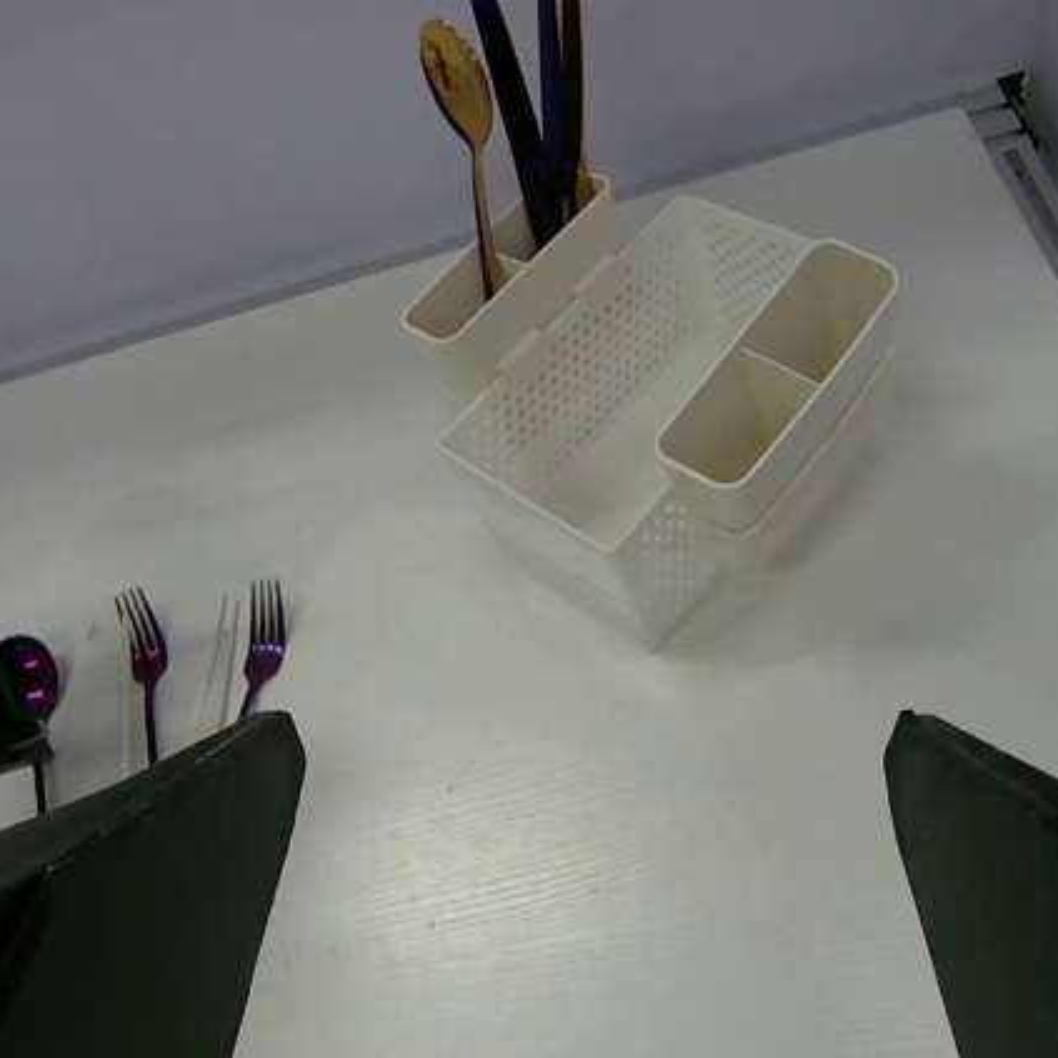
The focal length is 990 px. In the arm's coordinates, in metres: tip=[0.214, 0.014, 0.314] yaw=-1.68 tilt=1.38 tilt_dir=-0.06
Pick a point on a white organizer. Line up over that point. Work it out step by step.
White organizer: at (554, 448)
Going straight down, the gripper lands at: (767, 1005)
Gap right in the image ≈ -0.092 m
Gap up in the image ≈ 0.292 m
Image right, in the arm's axes = (cos(yaw), sin(yaw)) = (cos(-1.68), sin(-1.68)) = (-0.109, -0.994)
Image up, in the arm's axes = (-sin(yaw), cos(yaw)) = (0.994, -0.109)
Move = gap right · image right + gap up · image up = -0.092 · (-0.109, -0.994) + 0.292 · (0.994, -0.109) = (0.300, 0.060) m
Target = tip + move = (0.214, 0.014) + (0.300, 0.060) = (0.514, 0.074) m
Distance to move = √(0.300² + 0.060²) = 0.306 m
Already lined up (within 0.02 m)? 0.306 ≥ 0.02, so no
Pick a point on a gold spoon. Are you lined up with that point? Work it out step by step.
Gold spoon: at (453, 73)
Going straight down, the gripper lands at: (767, 1005)
Gap right in the image ≈ -0.095 m
Gap up in the image ≈ 0.382 m
Image right, in the arm's axes = (cos(yaw), sin(yaw)) = (cos(-1.68), sin(-1.68)) = (-0.109, -0.994)
Image up, in the arm's axes = (-sin(yaw), cos(yaw)) = (0.994, -0.109)
Move = gap right · image right + gap up · image up = -0.095 · (-0.109, -0.994) + 0.382 · (0.994, -0.109) = (0.390, 0.053) m
Target = tip + move = (0.214, 0.014) + (0.390, 0.053) = (0.604, 0.067) m
Distance to move = √(0.390² + 0.053²) = 0.394 m
Lined up (within 0.02 m)? 0.394 ≥ 0.02, so no
